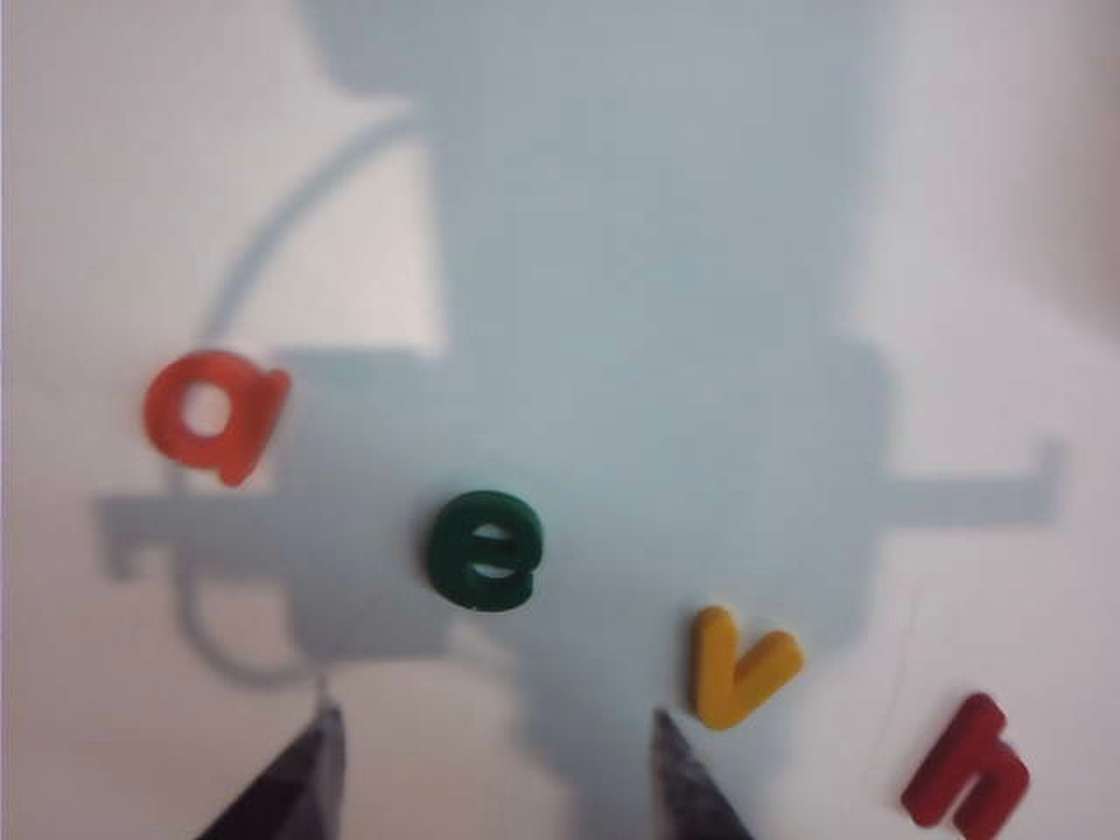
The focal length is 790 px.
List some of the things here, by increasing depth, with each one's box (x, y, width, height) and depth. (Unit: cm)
red letter a: [144, 350, 146, 136]; 14.2 cm
yellow letter v: [693, 607, 110, 123]; 16.3 cm

